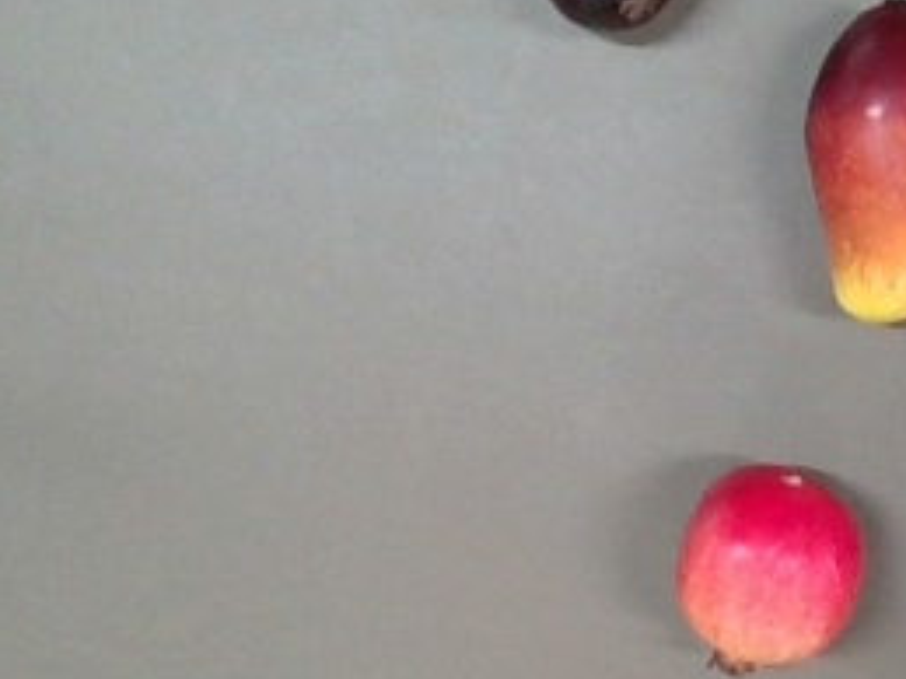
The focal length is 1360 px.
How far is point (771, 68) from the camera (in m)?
0.563
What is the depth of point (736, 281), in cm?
57.7
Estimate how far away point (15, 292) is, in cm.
62.6
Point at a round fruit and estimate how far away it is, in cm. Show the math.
Location: (767, 547)
Edge pixels: (769, 467), (769, 666)
Apparent size = 666 − 467 = 199 px
Real size ≈ 7.9 cm
Distance from the camera = focal length × real size ÷ apparent size = 1360 × 7.9 ÷ 199 = 54.0 cm
